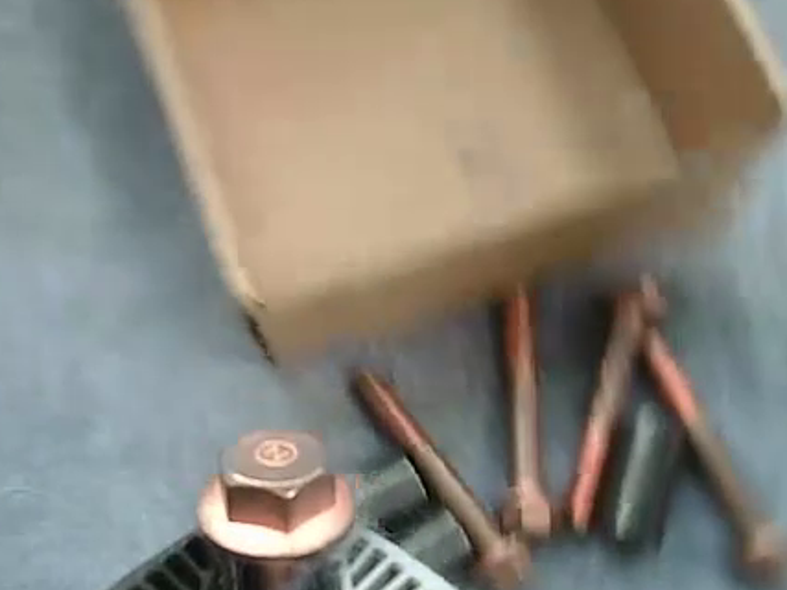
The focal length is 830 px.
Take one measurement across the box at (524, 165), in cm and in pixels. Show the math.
Actual size ≈ 14.6 cm
Opposite edges: (185, 165), (743, 165)
Size in pixels = 743 − 185 = 558 px
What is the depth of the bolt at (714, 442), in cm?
23.3
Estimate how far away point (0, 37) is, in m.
0.309
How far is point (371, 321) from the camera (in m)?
0.245
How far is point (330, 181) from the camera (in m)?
0.275
